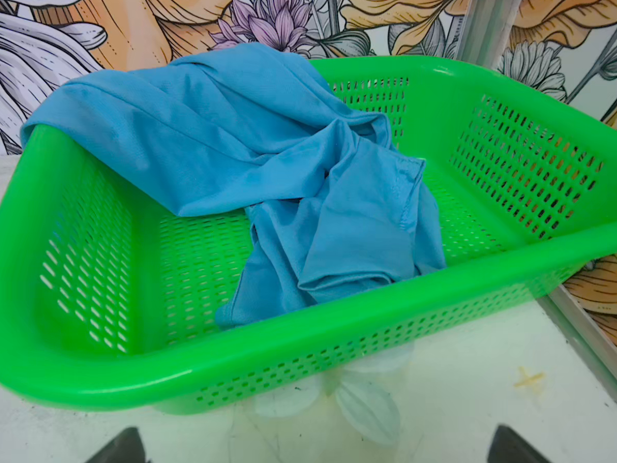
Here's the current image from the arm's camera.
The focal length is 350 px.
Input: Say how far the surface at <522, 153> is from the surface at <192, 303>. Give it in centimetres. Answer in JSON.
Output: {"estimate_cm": 29.5}
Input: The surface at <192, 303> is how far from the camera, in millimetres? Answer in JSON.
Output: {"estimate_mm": 245}
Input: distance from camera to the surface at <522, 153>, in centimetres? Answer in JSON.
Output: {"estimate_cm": 30.0}
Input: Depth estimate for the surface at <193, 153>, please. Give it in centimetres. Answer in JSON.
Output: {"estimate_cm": 30.3}
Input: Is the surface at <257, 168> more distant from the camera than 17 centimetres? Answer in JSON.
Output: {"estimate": true}
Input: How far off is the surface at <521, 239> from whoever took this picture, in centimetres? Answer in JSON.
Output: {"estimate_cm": 29.6}
